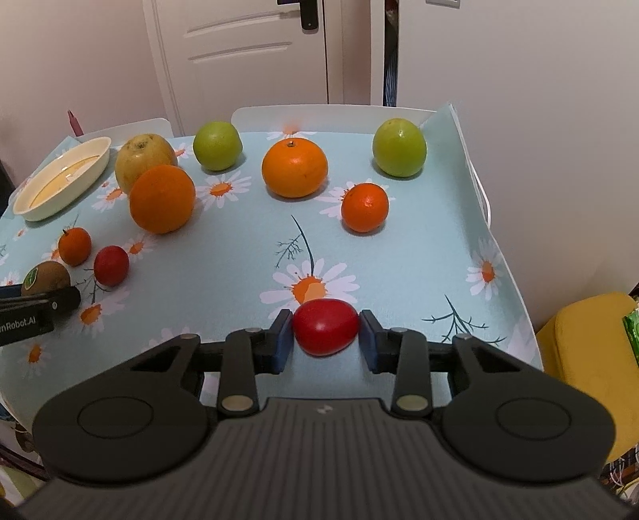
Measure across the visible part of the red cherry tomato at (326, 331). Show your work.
Actual size ≈ 3.1 cm
Opposite edges: (323, 297), (329, 355)
Size in pixels = √((329 - 323)² + (355 - 297)²) = 58 px
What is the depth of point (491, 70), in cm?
30.7
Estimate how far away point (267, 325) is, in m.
0.171
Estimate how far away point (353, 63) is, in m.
1.004
